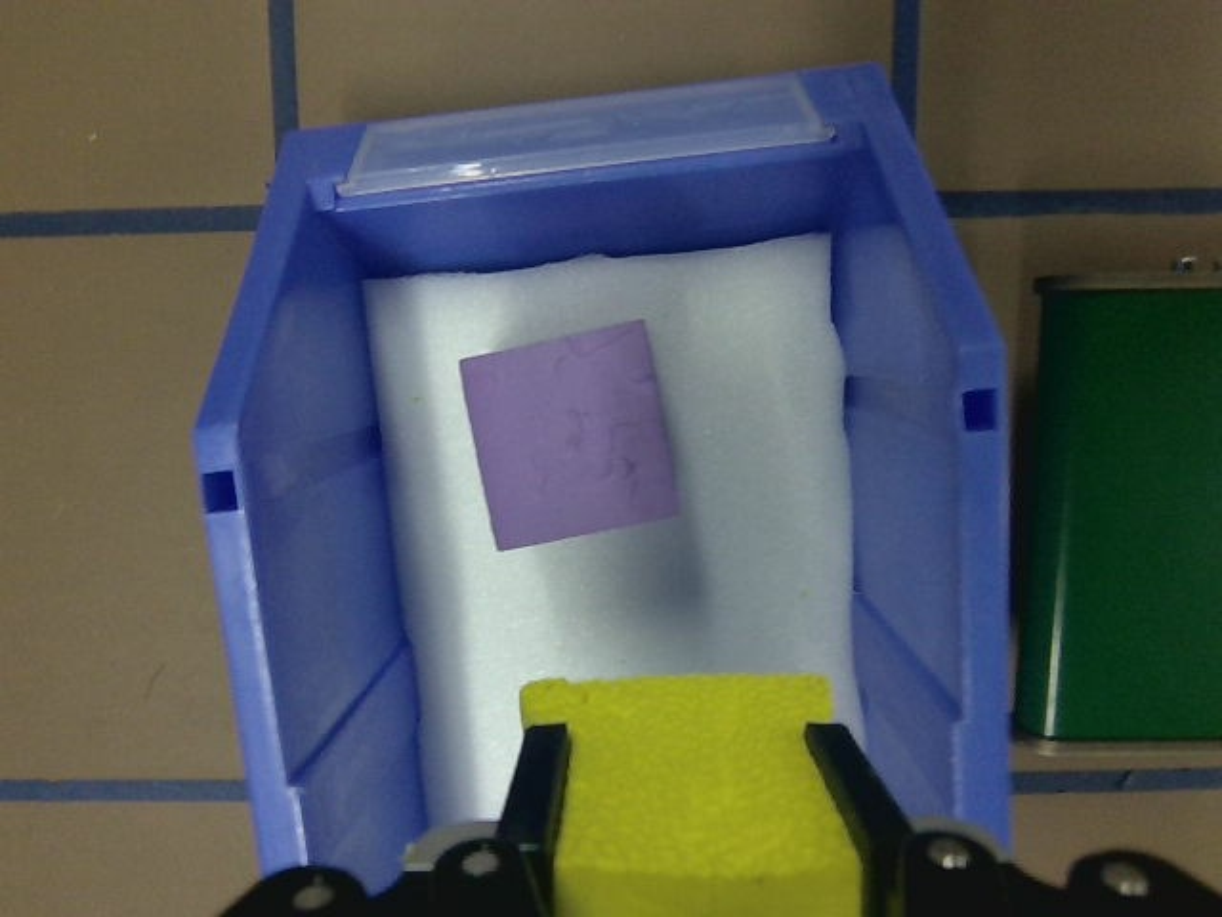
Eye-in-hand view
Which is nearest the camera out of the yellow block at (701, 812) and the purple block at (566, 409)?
yellow block

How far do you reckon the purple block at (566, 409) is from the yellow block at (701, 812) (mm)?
147

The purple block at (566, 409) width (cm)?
5.6

